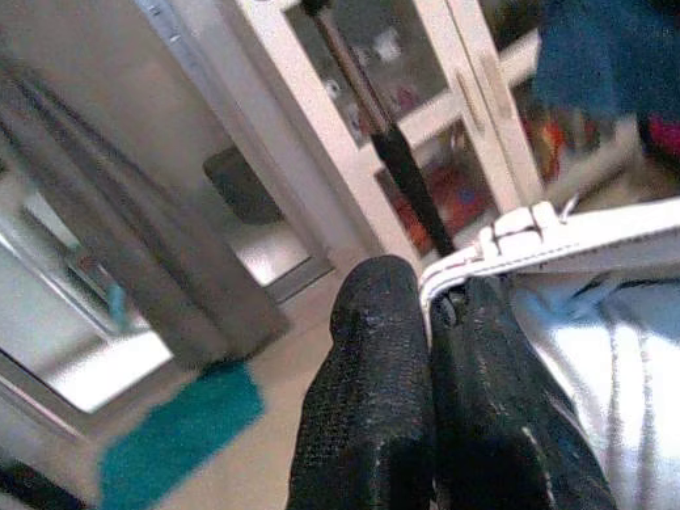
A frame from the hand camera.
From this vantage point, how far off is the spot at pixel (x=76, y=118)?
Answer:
Approximately 106.6 cm.
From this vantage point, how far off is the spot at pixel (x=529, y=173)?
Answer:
Approximately 117.3 cm.
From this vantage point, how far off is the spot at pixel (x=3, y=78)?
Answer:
Approximately 100.9 cm.
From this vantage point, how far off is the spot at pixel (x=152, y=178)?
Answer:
Approximately 116.5 cm.
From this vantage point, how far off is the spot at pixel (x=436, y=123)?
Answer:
Approximately 105.8 cm.
